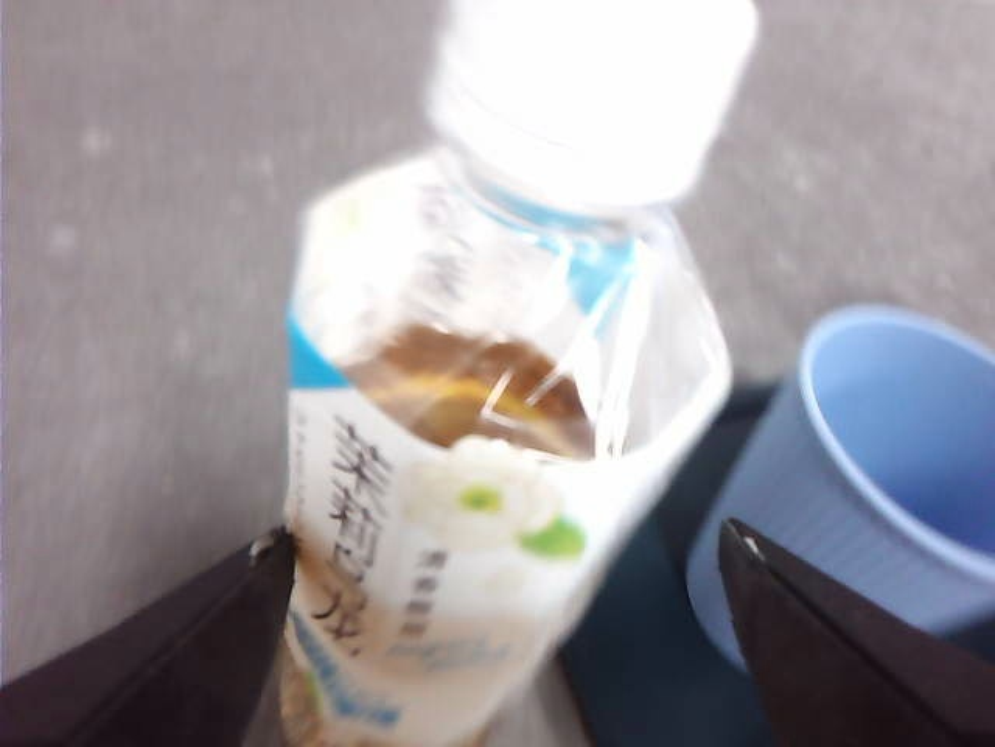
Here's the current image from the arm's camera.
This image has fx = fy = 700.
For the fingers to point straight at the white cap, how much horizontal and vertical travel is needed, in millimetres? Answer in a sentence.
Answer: In the plane perpendicular to the gripper's axis, the tool must move to align with the white cap by 9 mm to the right and 72 mm up.
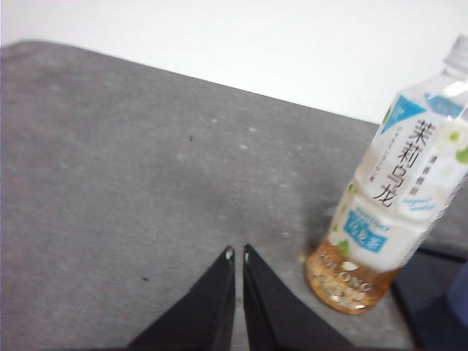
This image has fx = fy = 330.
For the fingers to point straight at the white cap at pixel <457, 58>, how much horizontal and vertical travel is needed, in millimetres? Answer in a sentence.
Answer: In the plane perpendicular to the gripper's axis, the tool must move to align with the white cap at pixel <457, 58> by 129 mm to the right and 67 mm up.
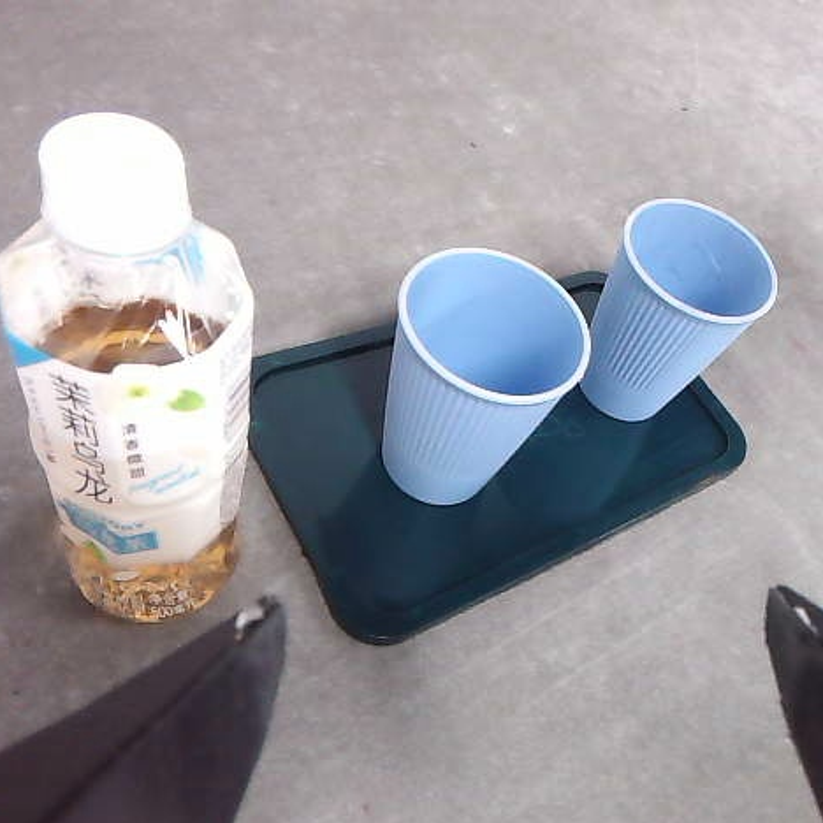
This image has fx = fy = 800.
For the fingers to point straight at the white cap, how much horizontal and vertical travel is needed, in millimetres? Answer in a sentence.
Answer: In the plane perpendicular to the gripper's axis, the tool must move to align with the white cap by 99 mm to the left and 59 mm up.
